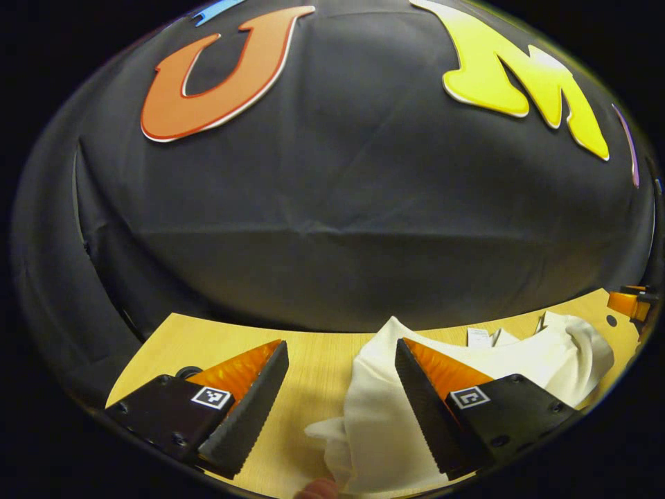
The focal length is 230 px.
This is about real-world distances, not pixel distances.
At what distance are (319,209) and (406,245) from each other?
0.340 feet

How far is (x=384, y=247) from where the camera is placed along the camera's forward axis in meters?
0.236

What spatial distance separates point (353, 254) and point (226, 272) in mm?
180

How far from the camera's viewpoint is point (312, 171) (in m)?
0.214

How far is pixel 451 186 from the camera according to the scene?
0.195 metres

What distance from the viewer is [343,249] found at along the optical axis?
244mm

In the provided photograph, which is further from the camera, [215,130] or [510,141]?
[215,130]

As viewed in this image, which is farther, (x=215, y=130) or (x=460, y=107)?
(x=215, y=130)

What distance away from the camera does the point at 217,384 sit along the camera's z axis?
74 mm

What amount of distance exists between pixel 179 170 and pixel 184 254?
0.142 meters

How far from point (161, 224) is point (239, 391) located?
0.327 m

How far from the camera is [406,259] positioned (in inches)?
9.41

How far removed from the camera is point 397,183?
0.205m

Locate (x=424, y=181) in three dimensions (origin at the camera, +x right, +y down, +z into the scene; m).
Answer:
(0.091, -0.078, 0.199)

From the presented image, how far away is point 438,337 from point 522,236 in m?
0.204

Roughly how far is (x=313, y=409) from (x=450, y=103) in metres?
0.383

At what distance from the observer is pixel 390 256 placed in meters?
0.240

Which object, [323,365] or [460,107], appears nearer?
[460,107]

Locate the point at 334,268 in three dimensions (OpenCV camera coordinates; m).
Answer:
(0.002, 0.025, 0.257)

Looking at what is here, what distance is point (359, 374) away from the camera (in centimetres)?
21.4

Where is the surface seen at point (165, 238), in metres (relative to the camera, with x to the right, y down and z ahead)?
(-0.270, -0.022, 0.284)
